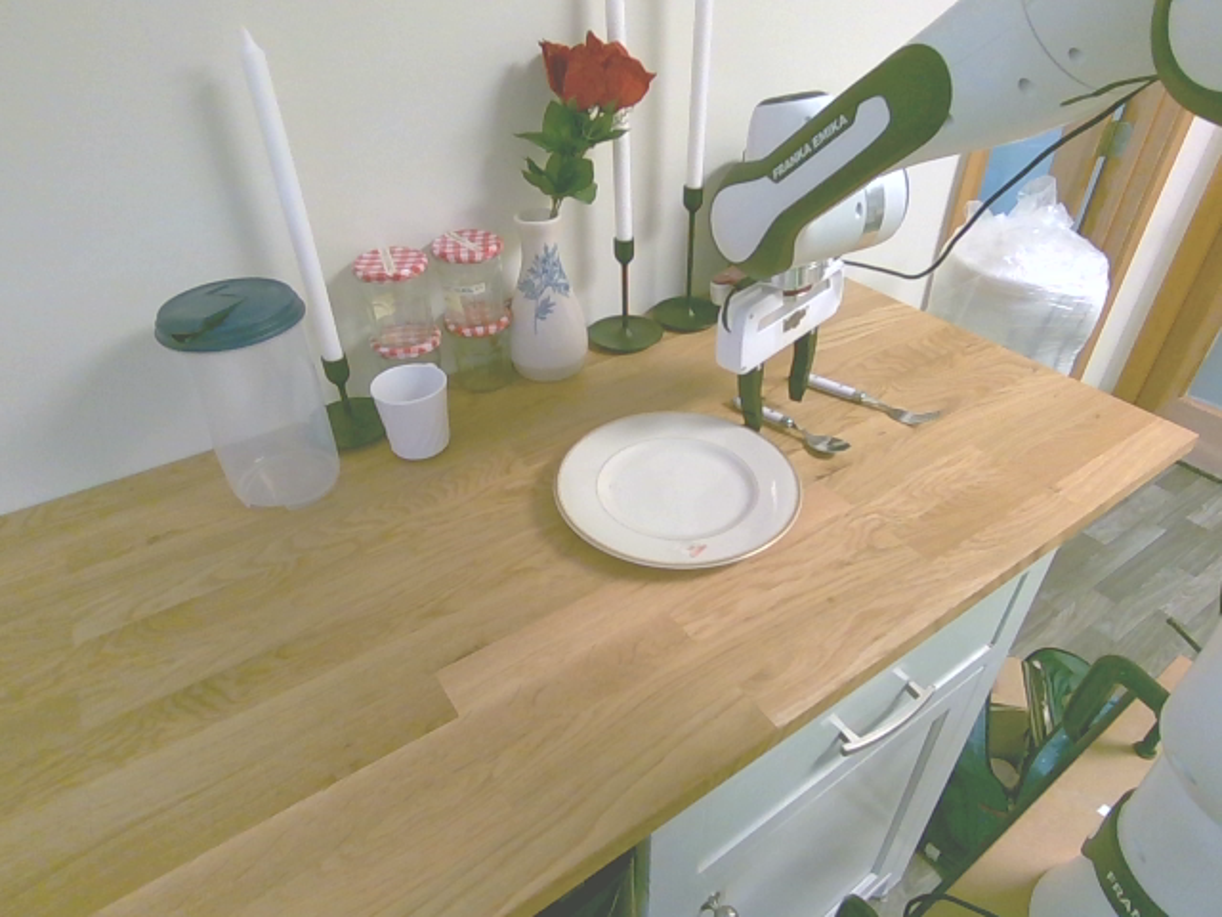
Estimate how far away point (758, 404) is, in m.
0.845
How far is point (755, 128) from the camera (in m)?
0.709
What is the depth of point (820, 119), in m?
0.538
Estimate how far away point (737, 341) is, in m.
0.763
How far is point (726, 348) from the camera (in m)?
0.776
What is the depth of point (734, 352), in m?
0.771
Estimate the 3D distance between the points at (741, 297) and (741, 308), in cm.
1.4
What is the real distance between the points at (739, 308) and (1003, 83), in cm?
33.2
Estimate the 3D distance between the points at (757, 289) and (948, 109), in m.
0.314
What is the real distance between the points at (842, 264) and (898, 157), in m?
0.342
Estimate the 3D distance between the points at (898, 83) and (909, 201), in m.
0.194
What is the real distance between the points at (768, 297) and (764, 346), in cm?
5.4
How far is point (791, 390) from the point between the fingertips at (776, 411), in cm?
4.1
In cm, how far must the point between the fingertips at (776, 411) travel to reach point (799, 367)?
5.9
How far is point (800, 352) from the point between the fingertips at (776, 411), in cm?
7.5
